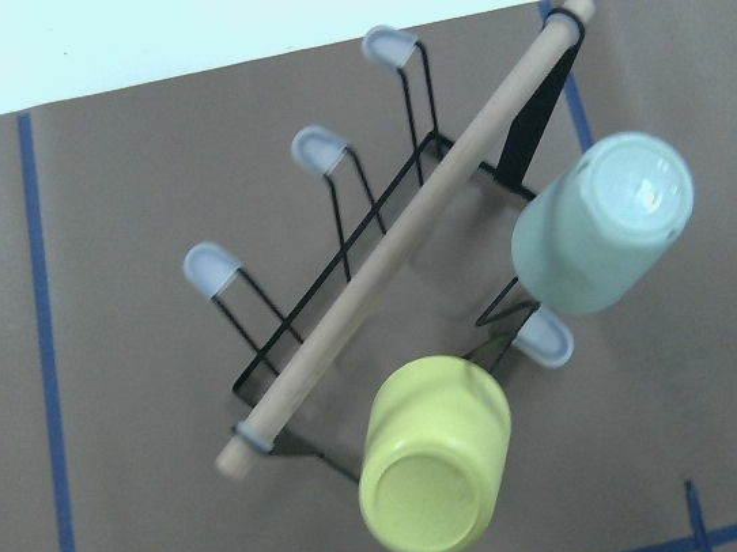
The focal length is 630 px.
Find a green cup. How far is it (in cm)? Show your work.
Location: (593, 226)
Endpoints: (531, 294), (675, 150)
Size in pixels = √((675 - 531)² + (294 - 150)²) = 204 px
True size ≈ 8.8 cm
Distance from the camera = focal length · true size / size in pixels = 630 · 8.8 / 204 = 27.2 cm
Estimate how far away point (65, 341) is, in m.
0.444
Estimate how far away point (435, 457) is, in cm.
25.1
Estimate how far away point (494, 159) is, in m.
0.467
